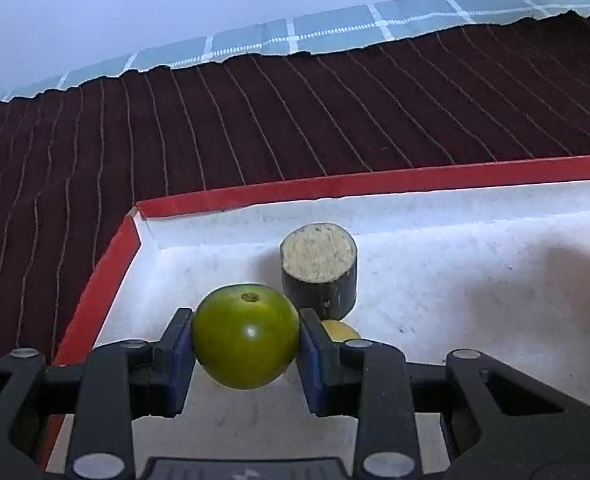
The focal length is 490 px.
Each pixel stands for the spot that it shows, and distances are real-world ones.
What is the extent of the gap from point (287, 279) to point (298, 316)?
0.204 feet

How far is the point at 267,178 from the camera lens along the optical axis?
298mm

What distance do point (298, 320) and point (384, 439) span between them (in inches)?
2.78

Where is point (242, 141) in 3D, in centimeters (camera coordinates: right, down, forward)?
(-3.5, -6.7, 33.2)

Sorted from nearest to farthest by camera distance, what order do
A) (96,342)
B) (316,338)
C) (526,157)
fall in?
(316,338), (96,342), (526,157)

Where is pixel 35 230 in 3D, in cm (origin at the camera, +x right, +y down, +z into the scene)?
(-17.4, -0.4, 30.0)

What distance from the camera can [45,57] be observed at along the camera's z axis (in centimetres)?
77.7

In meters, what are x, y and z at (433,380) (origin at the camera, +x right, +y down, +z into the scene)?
(0.028, 0.028, 0.094)

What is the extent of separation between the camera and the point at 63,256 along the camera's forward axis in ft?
0.914

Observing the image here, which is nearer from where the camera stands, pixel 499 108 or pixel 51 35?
pixel 499 108

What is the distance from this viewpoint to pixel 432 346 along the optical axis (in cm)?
19.9

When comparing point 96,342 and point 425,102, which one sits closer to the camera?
point 96,342

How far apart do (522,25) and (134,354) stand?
0.431 meters

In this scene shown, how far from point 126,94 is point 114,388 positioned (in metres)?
0.394

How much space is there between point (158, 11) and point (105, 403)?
77.9 cm

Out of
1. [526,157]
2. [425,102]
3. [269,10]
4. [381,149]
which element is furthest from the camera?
[269,10]

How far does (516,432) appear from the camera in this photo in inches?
2.70

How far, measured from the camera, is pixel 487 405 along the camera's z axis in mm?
77

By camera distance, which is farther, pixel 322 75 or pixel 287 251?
pixel 322 75

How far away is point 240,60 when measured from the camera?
418mm

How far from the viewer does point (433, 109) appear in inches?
12.72

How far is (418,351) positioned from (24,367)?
15.6cm

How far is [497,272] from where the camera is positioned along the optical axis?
0.714 feet
